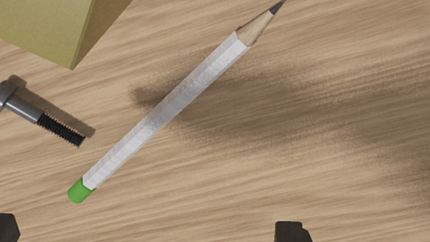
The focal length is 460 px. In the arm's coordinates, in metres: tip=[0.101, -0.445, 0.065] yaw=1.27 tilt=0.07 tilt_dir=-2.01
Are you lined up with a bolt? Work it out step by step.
Bolt: pixel (36, 114)
Where the gripper would land: (191, 100)
Gap right in the image ≈ -0.055 m
Gap up in the image ≈ -0.005 m
Image right, in the arm's axes = (cos(yaw), sin(yaw)) = (cos(1.27), sin(1.27)) = (0.296, 0.955)
Image up, in the arm's axes = (-sin(yaw), cos(yaw)) = (-0.955, 0.296)
Move = gap right × image right + gap up × image up = -0.055 × (0.296, 0.955) + (-0.005) × (-0.955, 0.296) = (-0.012, -0.054) m
Goal = tip + move = (0.101, -0.445) + (-0.012, -0.054) = (0.089, -0.499) m
Distance to move = √((-0.012)² + (-0.054)²) = 0.055 m
Lined up (within 0.02 m)? 0.055 ≥ 0.02, so no
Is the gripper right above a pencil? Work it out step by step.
Pencil: pixel (171, 105)
Where the gripper would land: (191, 100)
Gap right in the image ≈ -0.006 m
Gap up in the image ≈ 0.001 m
Image right, in the arm's axes = (cos(yaw), sin(yaw)) = (cos(1.27), sin(1.27)) = (0.296, 0.955)
Image up, in the arm's axes = (-sin(yaw), cos(yaw)) = (-0.955, 0.296)
Move = gap right × image right + gap up × image up = -0.006 × (0.296, 0.955) + 0.001 × (-0.955, 0.296) = (-0.003, -0.005) m
Goal = tip + move = (0.101, -0.445) + (-0.003, -0.005) = (0.098, -0.450) m
Distance to move = √((-0.003)² + (-0.005)²) = 0.006 m
Lined up (within 0.02 m)? 0.006 < 0.02, so yes
